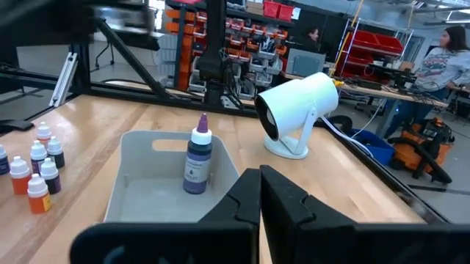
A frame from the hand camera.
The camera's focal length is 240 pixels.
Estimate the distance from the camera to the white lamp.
The white lamp sits about 46.5cm away.
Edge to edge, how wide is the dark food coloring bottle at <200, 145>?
Maybe 3.1cm.
